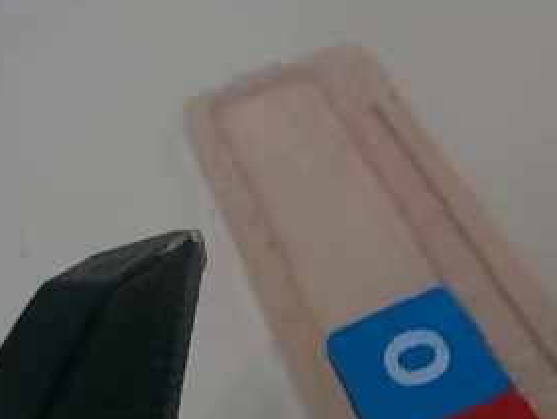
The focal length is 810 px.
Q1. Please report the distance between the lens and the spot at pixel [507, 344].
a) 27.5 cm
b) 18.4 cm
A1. b

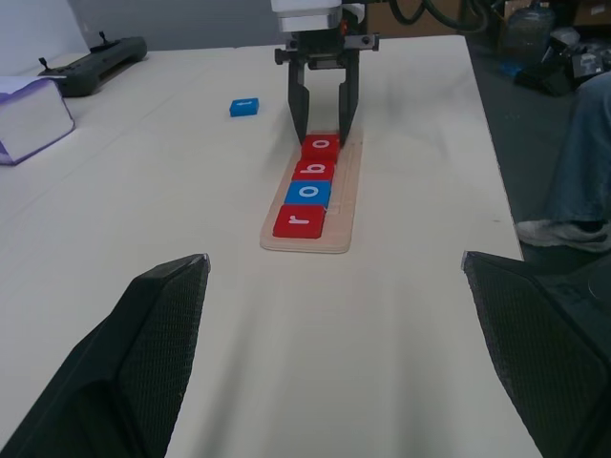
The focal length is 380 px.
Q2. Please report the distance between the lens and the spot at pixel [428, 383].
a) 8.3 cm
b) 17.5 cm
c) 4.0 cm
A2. b

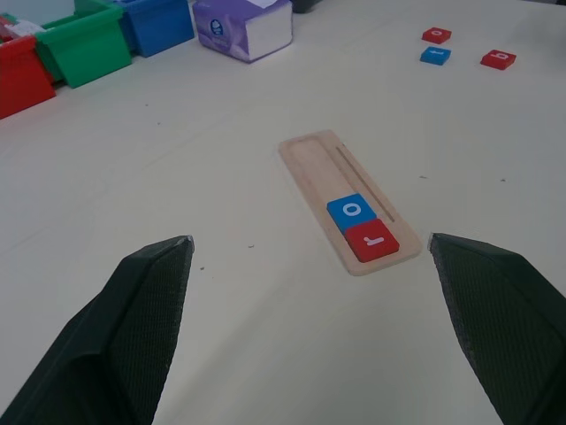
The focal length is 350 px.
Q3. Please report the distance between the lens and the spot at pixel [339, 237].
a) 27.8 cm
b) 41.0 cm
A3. a

